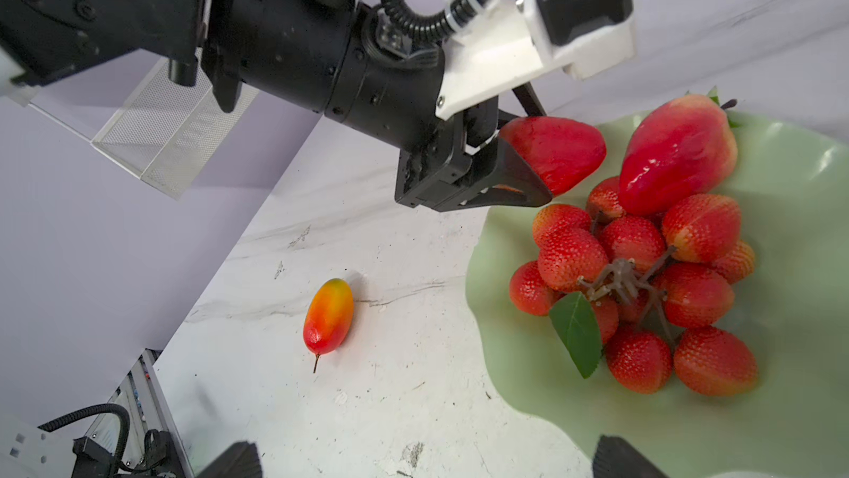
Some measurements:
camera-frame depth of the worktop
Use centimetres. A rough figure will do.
32 cm.
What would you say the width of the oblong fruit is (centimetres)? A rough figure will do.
Approximately 5 cm.
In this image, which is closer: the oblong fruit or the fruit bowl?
The fruit bowl is in front.
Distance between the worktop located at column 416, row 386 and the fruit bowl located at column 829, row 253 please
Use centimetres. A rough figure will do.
Best guess: 28 cm.
